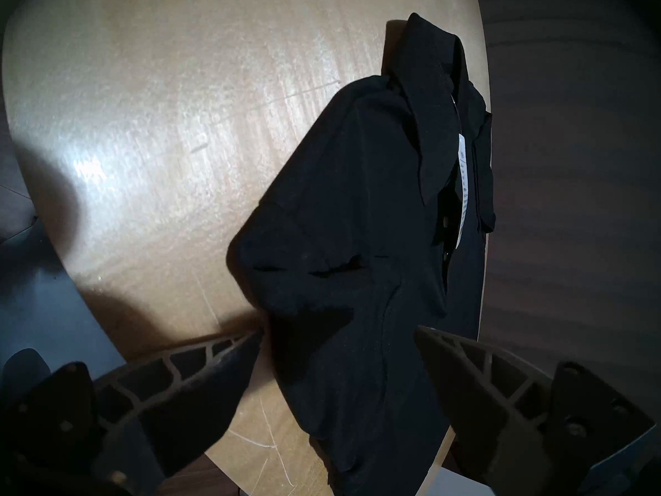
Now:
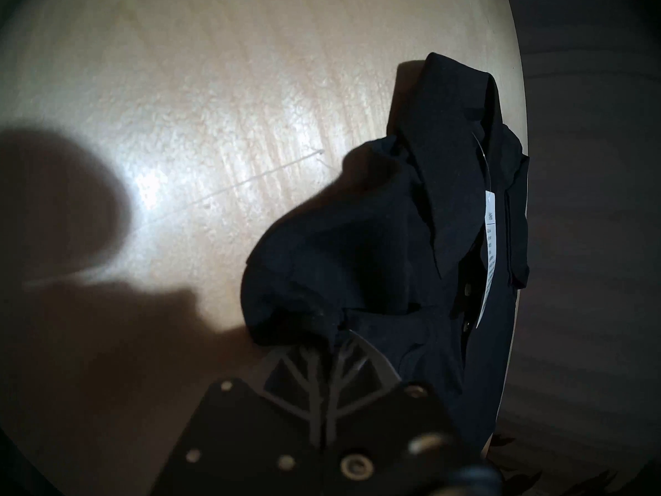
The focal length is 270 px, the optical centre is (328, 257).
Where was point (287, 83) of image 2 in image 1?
[315, 27]
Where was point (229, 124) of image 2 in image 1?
[281, 51]
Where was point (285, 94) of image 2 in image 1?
[315, 35]
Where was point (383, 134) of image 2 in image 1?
[379, 74]
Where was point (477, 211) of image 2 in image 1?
[452, 145]
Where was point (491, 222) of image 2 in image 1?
[463, 160]
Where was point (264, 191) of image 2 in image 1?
[304, 105]
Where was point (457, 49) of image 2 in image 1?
[429, 14]
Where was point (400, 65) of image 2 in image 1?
[388, 23]
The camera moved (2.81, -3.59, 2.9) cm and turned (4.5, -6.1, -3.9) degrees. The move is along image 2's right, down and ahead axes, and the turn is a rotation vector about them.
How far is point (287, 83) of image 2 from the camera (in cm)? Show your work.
Same point in image 1: (315, 27)
Lens distortion: too large to triangulate
Depth by eye ≈ 9.2 cm
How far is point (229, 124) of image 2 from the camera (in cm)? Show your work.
Same point in image 1: (281, 51)
Lens distortion: too large to triangulate
Depth by eye ≈ 8.0 cm
